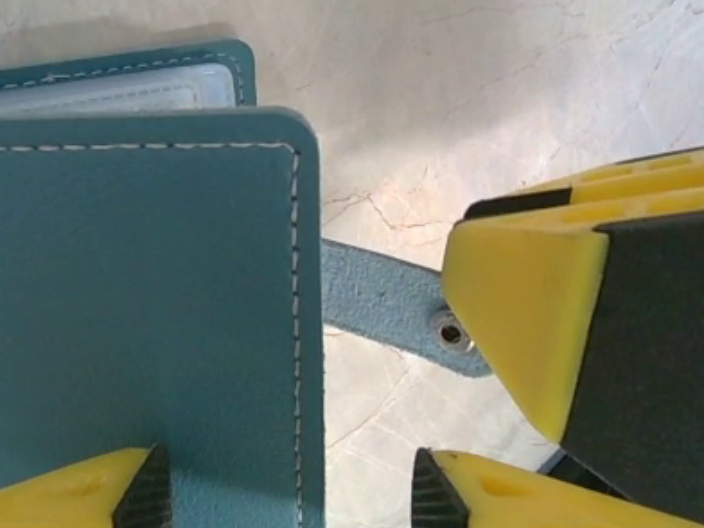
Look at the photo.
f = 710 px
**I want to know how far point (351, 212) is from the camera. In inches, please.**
7.1

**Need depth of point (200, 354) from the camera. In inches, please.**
3.3

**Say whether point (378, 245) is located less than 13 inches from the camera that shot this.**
yes

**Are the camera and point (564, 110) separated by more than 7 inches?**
yes

